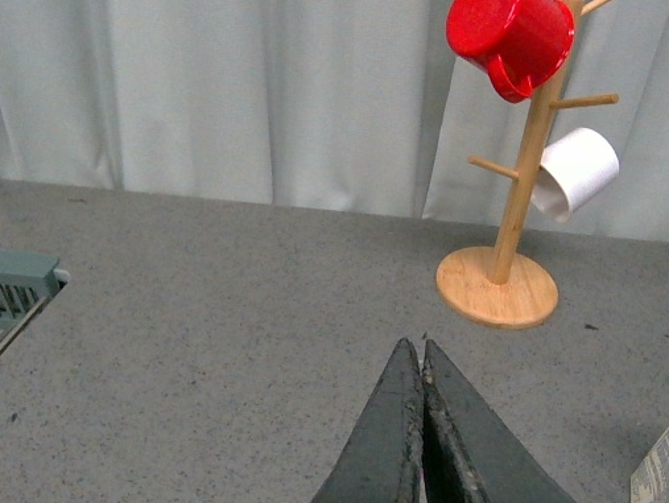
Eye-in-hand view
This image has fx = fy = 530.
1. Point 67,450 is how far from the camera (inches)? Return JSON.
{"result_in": 15.4}
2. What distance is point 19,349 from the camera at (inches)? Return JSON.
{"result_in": 18.6}
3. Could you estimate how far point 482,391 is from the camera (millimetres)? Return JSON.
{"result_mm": 446}
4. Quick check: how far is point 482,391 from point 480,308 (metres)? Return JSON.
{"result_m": 0.100}
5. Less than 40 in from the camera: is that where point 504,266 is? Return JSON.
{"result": true}
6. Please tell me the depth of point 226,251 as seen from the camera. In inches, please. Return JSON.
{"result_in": 23.9}
